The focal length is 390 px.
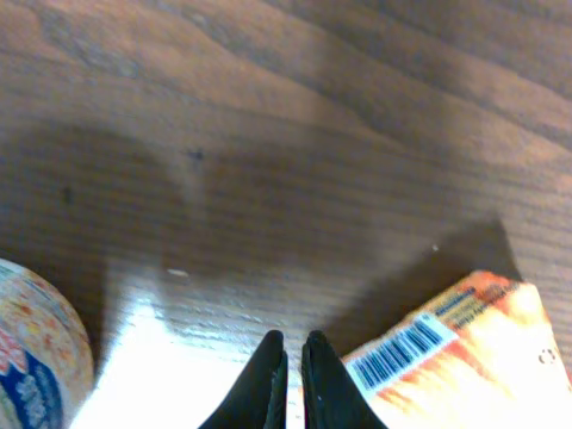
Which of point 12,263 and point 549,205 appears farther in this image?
point 549,205

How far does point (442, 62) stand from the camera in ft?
0.40

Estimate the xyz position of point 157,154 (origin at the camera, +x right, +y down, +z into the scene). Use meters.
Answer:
(-0.038, -0.018, 0.114)

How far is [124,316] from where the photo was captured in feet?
0.39

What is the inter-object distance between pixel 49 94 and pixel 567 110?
0.540ft

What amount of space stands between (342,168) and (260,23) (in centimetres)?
5.0

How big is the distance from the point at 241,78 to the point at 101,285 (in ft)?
0.24

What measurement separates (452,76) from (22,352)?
14.0 cm

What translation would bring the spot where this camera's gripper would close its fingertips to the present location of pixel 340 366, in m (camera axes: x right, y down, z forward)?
(0.010, -0.005, -0.021)

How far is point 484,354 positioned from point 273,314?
64 millimetres

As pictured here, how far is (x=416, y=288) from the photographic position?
0.13 m

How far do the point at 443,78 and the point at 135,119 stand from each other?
97mm

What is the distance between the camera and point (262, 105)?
0.383 ft

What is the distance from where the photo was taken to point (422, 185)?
0.415ft

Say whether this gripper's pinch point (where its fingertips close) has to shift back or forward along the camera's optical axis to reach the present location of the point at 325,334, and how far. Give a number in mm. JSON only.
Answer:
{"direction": "forward", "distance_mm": 32}

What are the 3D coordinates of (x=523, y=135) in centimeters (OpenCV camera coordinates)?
(8.1, -2.7, 12.9)

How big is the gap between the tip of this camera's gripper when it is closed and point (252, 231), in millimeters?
40

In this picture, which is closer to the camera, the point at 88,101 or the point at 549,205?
the point at 88,101

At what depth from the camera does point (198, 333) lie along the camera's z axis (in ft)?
0.40

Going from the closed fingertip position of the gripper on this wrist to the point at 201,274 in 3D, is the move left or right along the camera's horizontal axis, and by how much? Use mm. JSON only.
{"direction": "left", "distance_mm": 26}

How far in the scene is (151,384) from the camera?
0.399 ft

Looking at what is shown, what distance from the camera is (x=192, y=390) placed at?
0.12 metres

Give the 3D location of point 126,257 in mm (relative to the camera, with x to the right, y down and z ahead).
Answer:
(-48, 13, 116)

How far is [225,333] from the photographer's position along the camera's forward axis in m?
0.12
